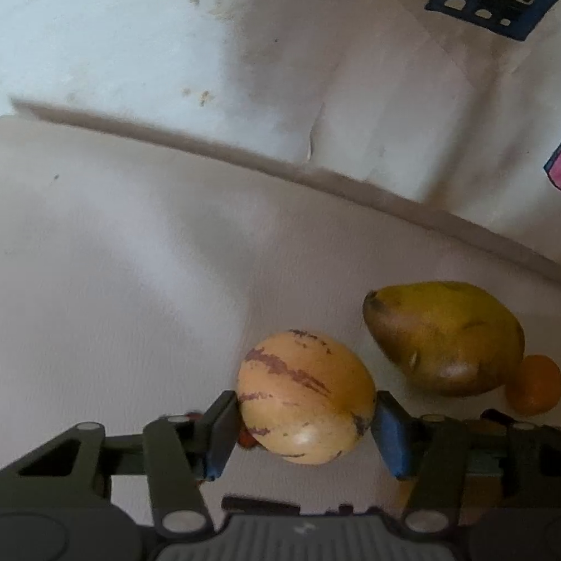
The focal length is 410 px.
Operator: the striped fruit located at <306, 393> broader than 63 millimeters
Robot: no
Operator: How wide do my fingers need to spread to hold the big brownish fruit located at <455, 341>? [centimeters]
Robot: 4.8 centimeters
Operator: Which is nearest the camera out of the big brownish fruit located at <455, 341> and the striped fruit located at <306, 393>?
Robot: the striped fruit
